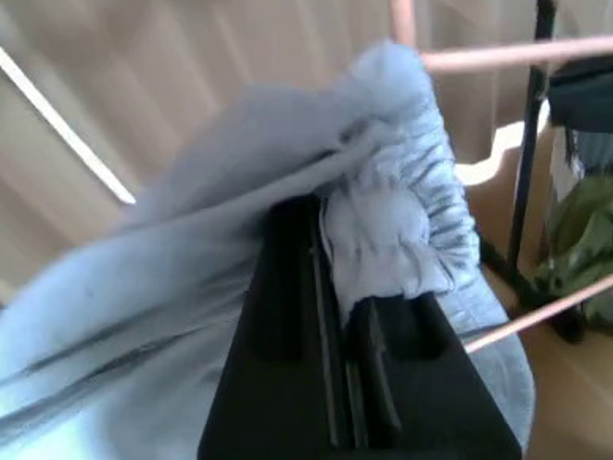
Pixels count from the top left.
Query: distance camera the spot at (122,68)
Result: 64.8cm
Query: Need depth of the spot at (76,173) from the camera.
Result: 70.5cm
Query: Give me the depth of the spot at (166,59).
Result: 67.4cm
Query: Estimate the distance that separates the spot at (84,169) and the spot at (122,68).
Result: 15.7cm
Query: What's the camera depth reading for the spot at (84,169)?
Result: 71.0cm
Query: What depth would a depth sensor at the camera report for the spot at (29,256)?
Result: 76.1cm
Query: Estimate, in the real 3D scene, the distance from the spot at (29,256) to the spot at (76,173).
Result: 16.5cm
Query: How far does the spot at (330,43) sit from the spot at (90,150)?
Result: 39.5cm
